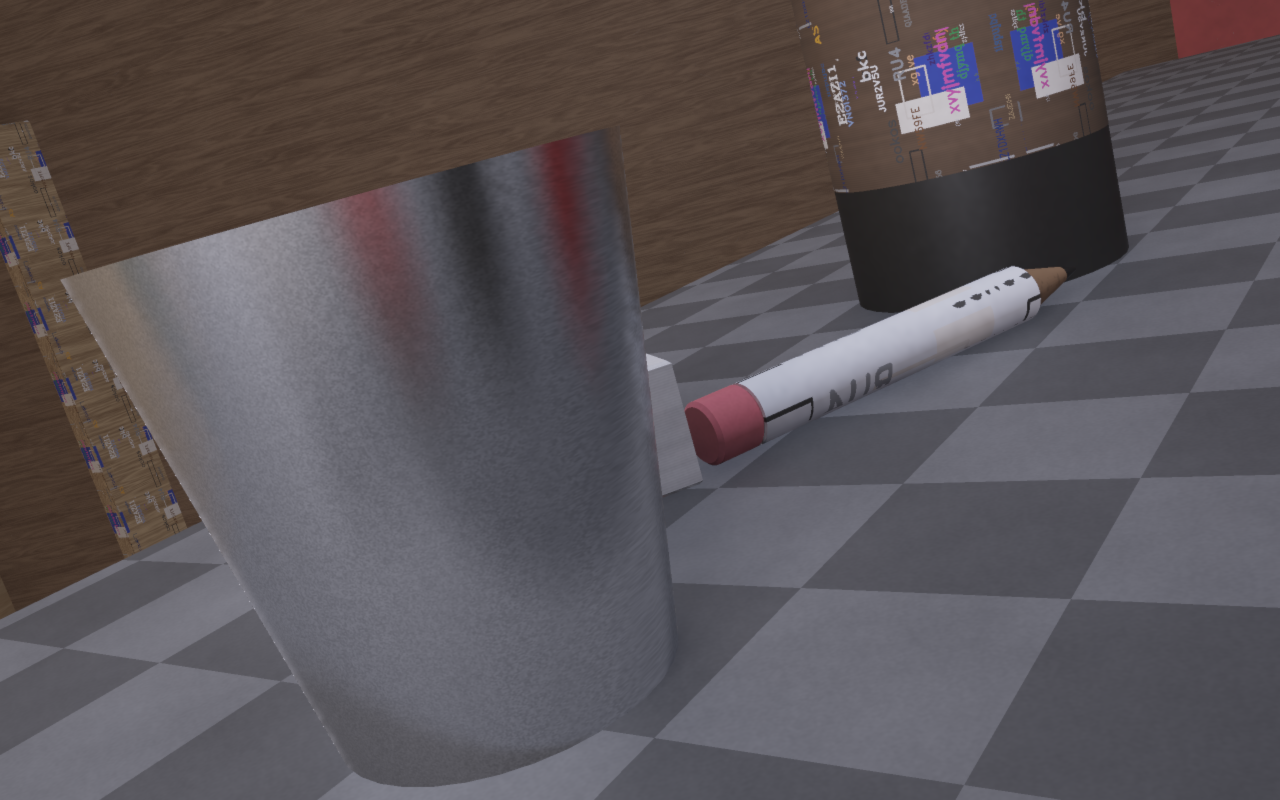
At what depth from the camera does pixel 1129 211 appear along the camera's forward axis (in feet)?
1.36

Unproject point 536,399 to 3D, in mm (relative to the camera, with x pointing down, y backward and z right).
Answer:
(0, -135, -13)

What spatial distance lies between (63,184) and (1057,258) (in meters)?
3.19

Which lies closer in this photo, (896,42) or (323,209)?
(323,209)

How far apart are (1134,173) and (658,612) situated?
428 mm

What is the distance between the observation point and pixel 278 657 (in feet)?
0.69

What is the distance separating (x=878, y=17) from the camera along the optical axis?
0.32m

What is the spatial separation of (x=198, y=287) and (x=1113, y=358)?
7.89 inches

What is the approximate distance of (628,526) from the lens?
0.494 feet

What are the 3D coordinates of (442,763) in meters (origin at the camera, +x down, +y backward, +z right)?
(0.048, -0.147, -0.026)

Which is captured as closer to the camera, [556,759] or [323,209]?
[323,209]

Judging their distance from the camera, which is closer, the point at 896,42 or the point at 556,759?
the point at 556,759

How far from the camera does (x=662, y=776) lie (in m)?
0.14

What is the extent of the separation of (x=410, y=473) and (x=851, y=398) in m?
0.15

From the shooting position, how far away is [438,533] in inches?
5.28

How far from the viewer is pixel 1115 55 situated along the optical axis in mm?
2671

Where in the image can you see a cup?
(422,451)

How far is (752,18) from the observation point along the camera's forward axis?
2722 mm
